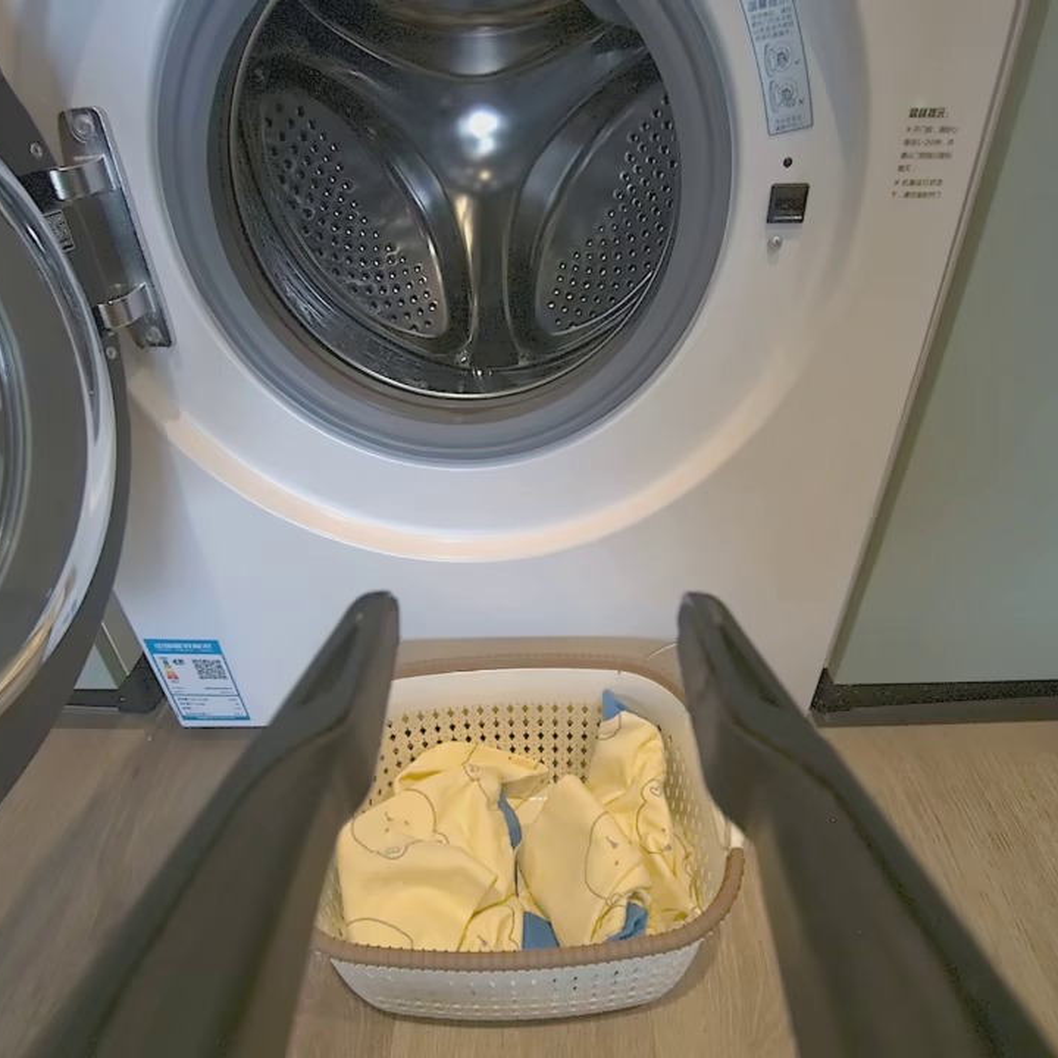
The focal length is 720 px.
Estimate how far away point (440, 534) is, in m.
0.568
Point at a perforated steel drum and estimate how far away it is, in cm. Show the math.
Position in the image: (465, 193)
Edges: (232, 199), (679, 199)
Apparent size = 679 - 232 = 447 px
True size ≈ 26.7 cm
Depth = focal length · true size / apparent size = 720 · 26.7 / 447 = 43.0 cm
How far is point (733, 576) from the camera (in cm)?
57.2
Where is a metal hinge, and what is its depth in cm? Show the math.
Position in the image: (105, 228)
Edges: (58, 129), (121, 329)
Apparent size = √((121 - 58)² + (329 - 129)²) = 210 px
True size ≈ 11.5 cm
Depth = focal length · true size / apparent size = 720 · 11.5 / 210 = 39.4 cm
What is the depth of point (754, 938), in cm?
55.0
